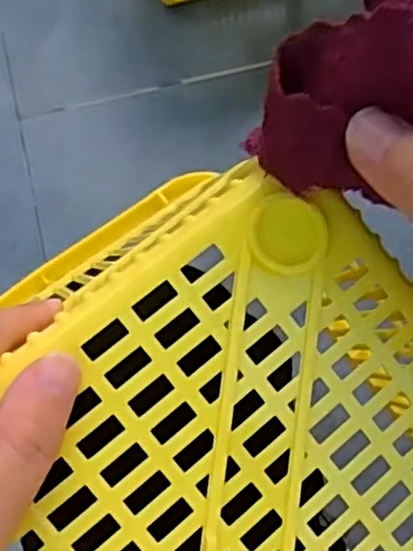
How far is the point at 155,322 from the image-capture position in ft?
0.707

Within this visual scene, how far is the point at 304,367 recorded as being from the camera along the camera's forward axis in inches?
8.71

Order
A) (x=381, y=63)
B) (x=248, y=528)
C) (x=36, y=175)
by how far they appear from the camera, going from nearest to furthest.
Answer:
(x=381, y=63) → (x=248, y=528) → (x=36, y=175)

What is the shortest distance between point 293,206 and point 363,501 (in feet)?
0.316

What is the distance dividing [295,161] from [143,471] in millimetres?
101

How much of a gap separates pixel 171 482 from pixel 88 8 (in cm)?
84.3

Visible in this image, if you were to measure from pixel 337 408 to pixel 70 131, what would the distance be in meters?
0.742

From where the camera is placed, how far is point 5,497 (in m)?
0.181

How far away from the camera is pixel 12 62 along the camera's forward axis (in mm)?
937

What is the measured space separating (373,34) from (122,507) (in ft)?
0.485

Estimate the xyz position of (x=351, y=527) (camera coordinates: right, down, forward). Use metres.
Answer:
(0.046, 0.080, 0.215)

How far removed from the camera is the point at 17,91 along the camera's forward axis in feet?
3.040

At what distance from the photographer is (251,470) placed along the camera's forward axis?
21.3cm

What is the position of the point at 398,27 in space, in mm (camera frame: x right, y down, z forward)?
(48, -62, 179)

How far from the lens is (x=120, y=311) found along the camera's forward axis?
0.215m

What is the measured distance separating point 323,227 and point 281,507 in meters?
0.089

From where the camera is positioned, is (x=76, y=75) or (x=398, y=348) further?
(x=76, y=75)

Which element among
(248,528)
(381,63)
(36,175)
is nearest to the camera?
(381,63)

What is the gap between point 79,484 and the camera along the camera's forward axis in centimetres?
20.5

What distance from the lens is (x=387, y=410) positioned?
223 mm

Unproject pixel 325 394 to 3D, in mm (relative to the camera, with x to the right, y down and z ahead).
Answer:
(38, 38, 220)

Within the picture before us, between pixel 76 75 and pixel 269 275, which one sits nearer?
pixel 269 275
